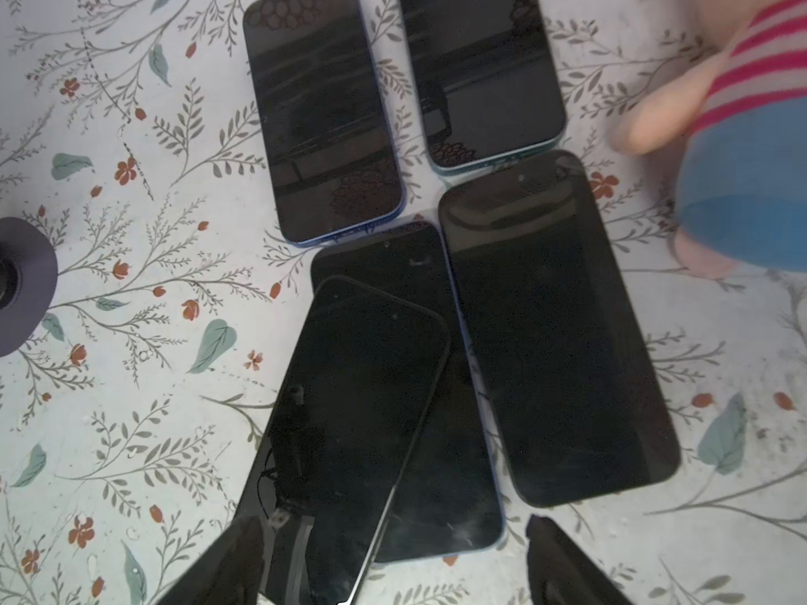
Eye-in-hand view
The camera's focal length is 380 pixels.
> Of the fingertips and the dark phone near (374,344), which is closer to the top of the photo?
The dark phone near (374,344) is nearer the top of the photo than the fingertips.
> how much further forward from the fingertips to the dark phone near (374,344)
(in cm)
Looks like 10.0cm.
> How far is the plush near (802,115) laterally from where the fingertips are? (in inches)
Probably 5.0in right.
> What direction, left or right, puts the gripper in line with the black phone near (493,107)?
Right, that's it.
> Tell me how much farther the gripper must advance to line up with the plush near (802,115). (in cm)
Close to 6.6cm.
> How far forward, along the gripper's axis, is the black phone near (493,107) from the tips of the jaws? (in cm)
Close to 15.6cm.
